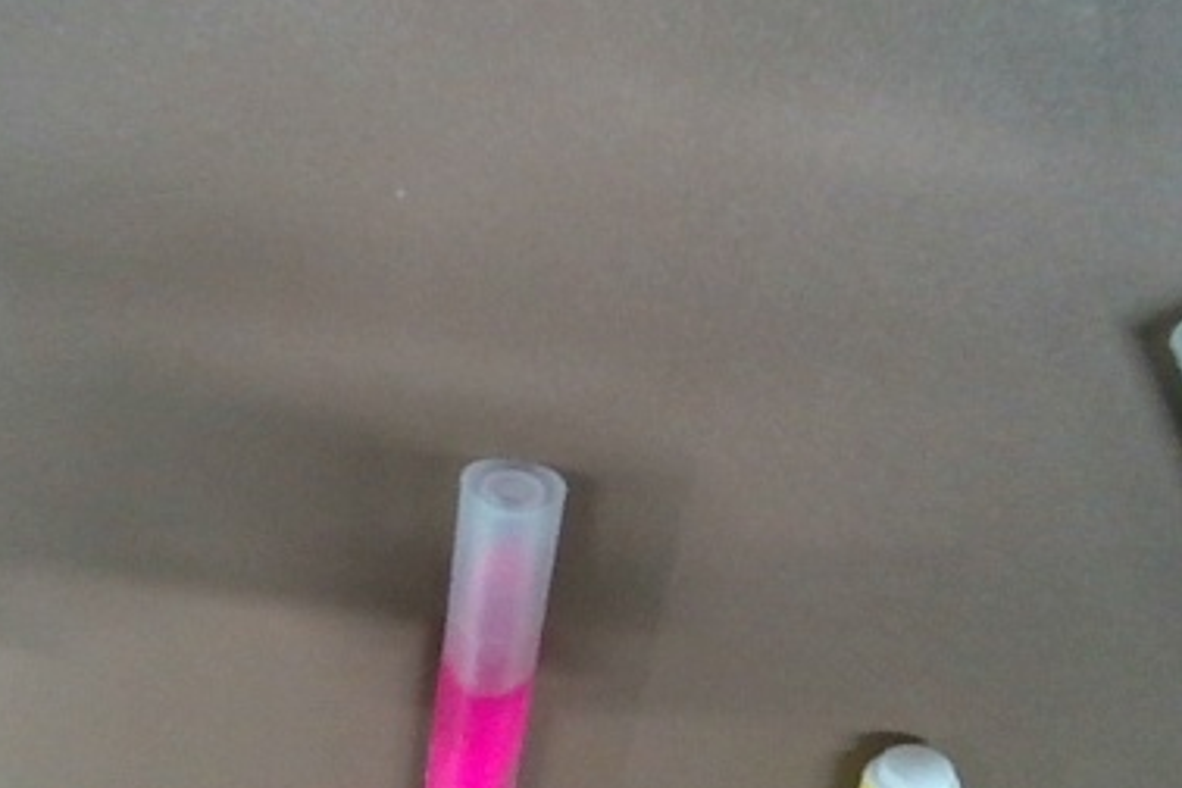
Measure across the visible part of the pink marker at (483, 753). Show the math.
True span ≈ 1.6 cm
Edge pixels: (429, 746), (521, 759)
Span in the image = √((521 − 429)² + (759 − 746)²) = 93 px
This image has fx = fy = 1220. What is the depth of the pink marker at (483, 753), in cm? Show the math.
Depth = focal length × true span ÷ span in the image = 1220 × 1.6 ÷ 93 = 21.0 cm
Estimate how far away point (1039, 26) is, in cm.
14.5
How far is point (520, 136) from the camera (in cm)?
15.6
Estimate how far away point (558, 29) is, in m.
0.15
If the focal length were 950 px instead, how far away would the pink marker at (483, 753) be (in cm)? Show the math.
Depth = focal length × true span ÷ span in the image = 950 × 1.6 ÷ 93 = 16.3 cm
